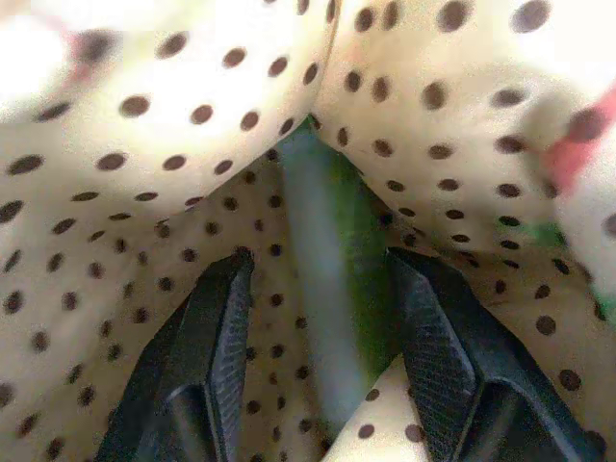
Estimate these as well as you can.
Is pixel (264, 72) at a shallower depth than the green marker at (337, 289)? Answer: Yes.
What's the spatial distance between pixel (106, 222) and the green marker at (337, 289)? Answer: Approx. 2.3 in.
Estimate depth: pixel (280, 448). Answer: Approx. 3.9 in.
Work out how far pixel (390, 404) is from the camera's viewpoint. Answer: Approx. 3.2 in.
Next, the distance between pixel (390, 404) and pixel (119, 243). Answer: Approx. 2.9 in.
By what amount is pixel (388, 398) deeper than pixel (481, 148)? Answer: Approx. 0.8 in.
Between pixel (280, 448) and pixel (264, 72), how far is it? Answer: Approx. 3.6 in.
